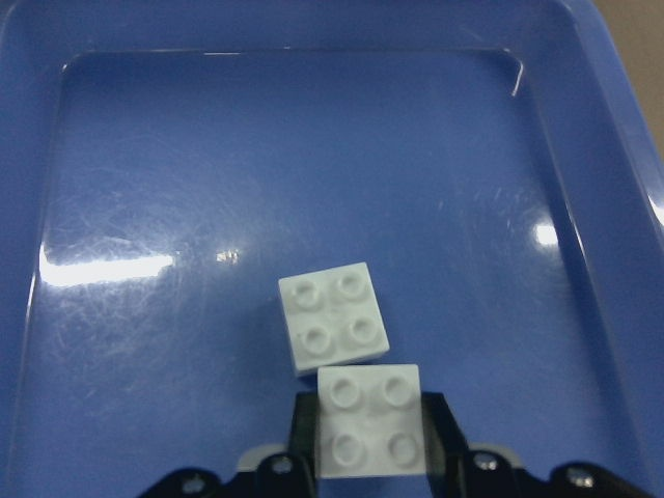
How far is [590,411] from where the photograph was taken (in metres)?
0.177

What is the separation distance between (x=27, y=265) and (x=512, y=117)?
8.42 inches

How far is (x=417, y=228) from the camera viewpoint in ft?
0.656

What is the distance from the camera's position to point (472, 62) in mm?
236

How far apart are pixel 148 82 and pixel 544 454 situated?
221 mm

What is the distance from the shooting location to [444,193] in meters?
0.208

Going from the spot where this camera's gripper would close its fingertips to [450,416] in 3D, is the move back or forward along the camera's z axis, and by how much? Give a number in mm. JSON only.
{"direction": "back", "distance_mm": 21}

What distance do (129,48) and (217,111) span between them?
0.171ft

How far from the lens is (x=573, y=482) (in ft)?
0.337

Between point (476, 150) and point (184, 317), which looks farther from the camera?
point (476, 150)

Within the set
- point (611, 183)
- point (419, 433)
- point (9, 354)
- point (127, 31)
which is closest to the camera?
point (419, 433)

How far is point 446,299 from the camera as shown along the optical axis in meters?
0.189

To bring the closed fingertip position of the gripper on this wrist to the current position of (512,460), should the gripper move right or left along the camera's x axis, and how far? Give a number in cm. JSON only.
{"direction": "right", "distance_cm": 3.0}

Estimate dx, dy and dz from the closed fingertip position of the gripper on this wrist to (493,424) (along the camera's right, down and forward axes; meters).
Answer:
(0.045, 0.005, 0.013)

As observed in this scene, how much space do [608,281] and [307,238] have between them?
0.120 metres

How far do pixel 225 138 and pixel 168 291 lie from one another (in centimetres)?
7.1

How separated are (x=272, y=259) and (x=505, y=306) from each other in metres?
0.094

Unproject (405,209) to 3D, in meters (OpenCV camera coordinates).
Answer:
(0.030, -0.017, 0.203)

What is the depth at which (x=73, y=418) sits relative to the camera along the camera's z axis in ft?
0.531

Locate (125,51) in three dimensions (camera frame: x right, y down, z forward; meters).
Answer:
(-0.096, -0.090, 0.220)

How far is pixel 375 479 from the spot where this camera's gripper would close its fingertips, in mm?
21

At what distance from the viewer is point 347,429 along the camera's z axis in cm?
14.4

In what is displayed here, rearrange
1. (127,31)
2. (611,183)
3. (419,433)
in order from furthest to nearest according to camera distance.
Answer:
(127,31)
(611,183)
(419,433)

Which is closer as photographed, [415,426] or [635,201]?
[415,426]

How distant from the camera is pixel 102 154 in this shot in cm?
20.1

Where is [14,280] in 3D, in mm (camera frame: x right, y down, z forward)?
(-116, 11, 174)

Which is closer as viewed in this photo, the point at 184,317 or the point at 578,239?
the point at 184,317
